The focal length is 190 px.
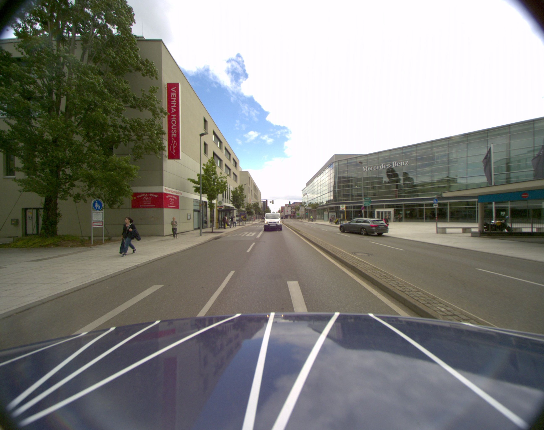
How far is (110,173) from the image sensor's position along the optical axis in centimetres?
1042

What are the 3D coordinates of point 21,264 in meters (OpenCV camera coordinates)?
(-9.47, 1.77, 7.19)

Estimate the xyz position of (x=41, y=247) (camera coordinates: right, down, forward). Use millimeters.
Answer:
(-12124, 1601, 10009)

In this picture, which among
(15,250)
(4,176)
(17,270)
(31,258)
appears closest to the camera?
(17,270)

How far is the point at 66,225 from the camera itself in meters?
14.6

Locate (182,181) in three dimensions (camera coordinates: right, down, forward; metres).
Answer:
(-8.34, -3.26, 17.52)

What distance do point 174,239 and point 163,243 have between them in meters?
1.09

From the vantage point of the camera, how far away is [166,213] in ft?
49.3

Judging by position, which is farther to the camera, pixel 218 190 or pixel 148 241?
pixel 218 190

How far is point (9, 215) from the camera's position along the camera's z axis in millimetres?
14500

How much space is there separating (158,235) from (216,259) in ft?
31.2

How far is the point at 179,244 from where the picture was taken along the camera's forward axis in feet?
38.8

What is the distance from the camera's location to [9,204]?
14.5 m

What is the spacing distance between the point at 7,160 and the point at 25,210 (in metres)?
4.09

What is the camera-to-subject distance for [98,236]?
14.6 metres

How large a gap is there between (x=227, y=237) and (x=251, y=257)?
29.7 ft

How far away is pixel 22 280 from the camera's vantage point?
5387 millimetres

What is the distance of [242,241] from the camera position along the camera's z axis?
44.0ft

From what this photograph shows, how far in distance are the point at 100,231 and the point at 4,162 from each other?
8.86 meters

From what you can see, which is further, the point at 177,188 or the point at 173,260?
the point at 177,188

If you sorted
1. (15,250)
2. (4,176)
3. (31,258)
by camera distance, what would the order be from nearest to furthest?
(31,258) → (15,250) → (4,176)

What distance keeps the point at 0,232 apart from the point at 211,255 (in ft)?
62.2

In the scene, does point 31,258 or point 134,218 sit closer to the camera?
point 31,258
